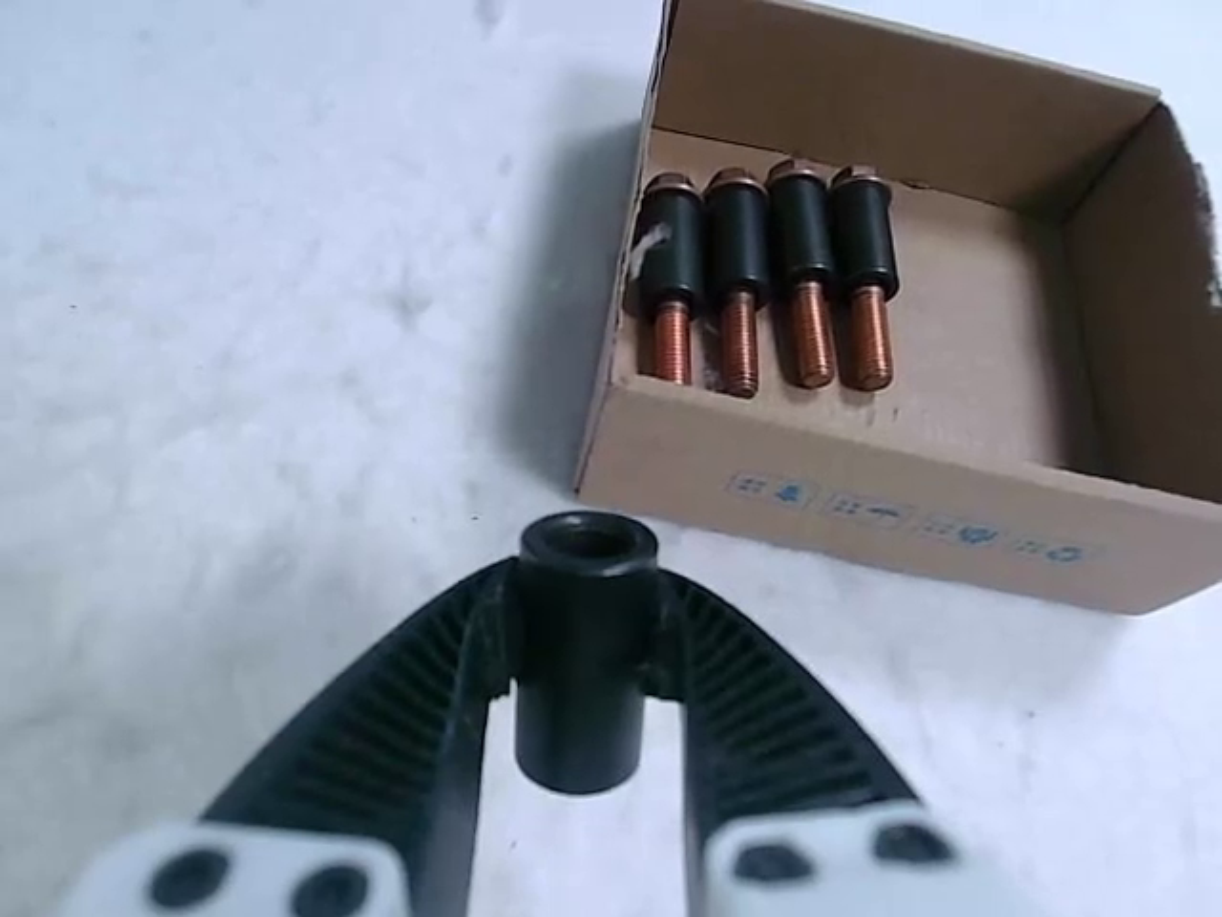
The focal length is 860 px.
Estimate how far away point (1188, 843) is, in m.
0.194
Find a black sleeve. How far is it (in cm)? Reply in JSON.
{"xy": [581, 669], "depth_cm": 12.3}
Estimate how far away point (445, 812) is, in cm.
8.7
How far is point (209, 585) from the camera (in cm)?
18.7
